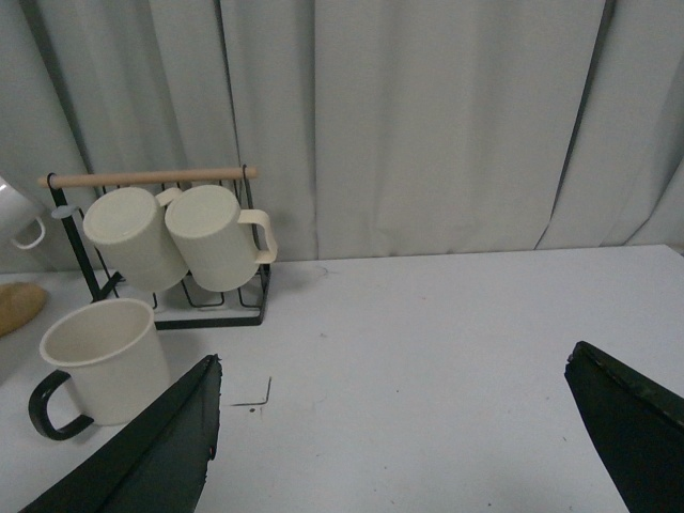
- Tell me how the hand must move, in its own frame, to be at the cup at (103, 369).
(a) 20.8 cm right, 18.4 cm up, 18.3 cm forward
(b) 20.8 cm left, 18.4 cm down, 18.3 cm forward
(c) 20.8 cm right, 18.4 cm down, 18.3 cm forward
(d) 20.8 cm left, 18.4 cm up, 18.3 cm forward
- (b) 20.8 cm left, 18.4 cm down, 18.3 cm forward
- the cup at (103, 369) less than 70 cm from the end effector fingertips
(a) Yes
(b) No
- (a) Yes
